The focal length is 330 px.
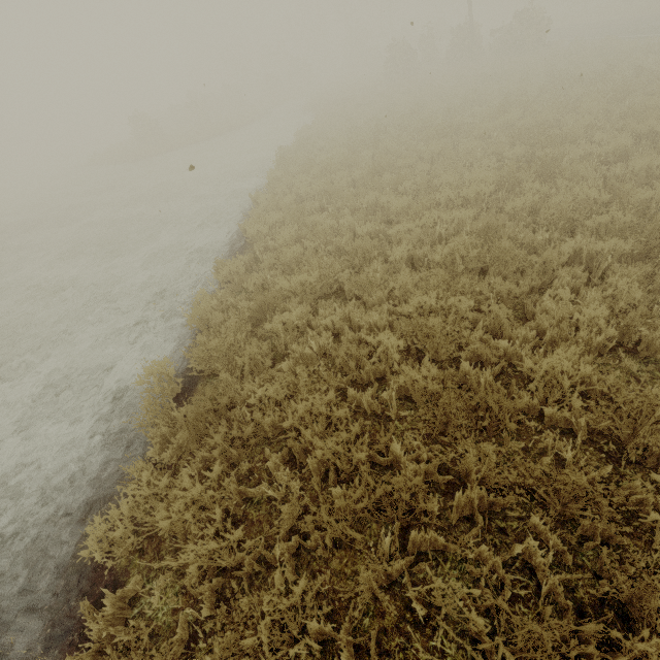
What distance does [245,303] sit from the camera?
18.8 feet

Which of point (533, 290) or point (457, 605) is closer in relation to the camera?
point (457, 605)

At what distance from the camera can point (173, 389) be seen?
16.1ft

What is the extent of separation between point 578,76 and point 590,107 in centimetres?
478

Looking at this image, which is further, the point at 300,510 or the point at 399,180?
the point at 399,180

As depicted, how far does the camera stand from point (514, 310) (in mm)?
4754

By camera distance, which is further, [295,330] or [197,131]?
[197,131]

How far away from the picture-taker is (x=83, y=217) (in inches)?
603

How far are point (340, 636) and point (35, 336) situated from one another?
28.9 ft

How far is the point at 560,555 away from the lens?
8.54ft

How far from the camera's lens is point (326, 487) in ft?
11.1

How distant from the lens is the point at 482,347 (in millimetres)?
4039

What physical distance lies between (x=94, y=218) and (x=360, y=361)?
1610 cm

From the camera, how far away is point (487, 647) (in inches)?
81.9

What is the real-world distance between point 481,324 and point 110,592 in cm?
485

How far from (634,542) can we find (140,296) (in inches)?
359

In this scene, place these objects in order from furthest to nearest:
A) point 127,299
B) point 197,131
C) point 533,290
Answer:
point 197,131
point 127,299
point 533,290

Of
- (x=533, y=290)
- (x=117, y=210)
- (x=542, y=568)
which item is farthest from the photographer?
(x=117, y=210)

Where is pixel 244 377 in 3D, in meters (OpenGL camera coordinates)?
(-1.15, -0.65, -4.45)

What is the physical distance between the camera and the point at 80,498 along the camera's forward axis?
4.02 metres
